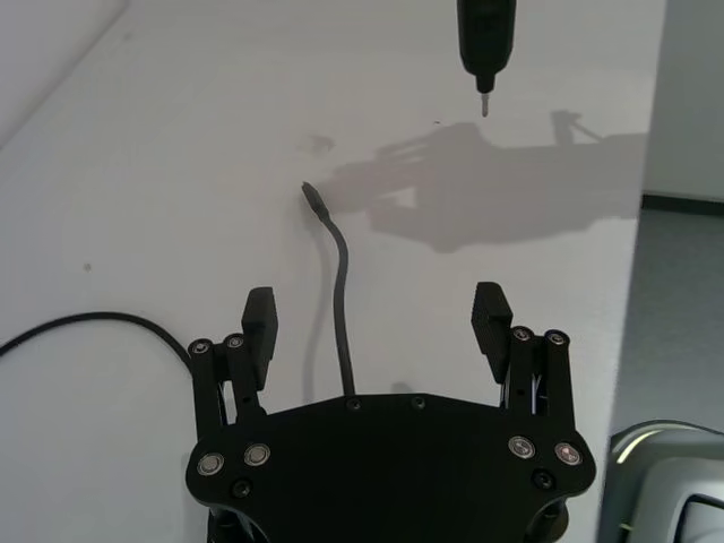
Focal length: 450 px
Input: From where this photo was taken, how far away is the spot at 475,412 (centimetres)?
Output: About 11.0 cm from the camera.
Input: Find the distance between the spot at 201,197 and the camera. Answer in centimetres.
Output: I'd estimate 31.6 cm.
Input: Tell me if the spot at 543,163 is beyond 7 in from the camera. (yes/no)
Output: Yes
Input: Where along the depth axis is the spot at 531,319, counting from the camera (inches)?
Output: Its depth is about 9.0 in.
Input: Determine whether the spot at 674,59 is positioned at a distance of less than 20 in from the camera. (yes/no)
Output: No
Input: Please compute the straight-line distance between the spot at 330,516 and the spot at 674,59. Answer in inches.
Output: approx 39.3 in
